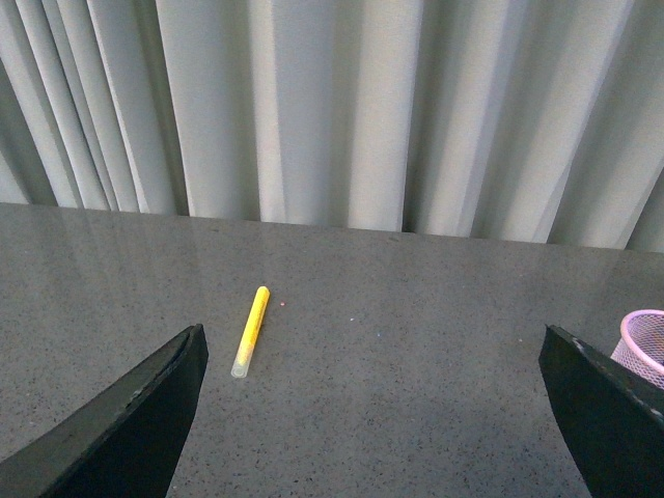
[request] Quick check: fingertips to the yellow marker, along the approach axis, how far? A rough figure will do.
[reply] 0.23 metres.
[request] what correction lines the end effector up with the yellow marker? horizontal and vertical
A rough figure will do.
[reply] Left by 0.10 metres, down by 0.23 metres.
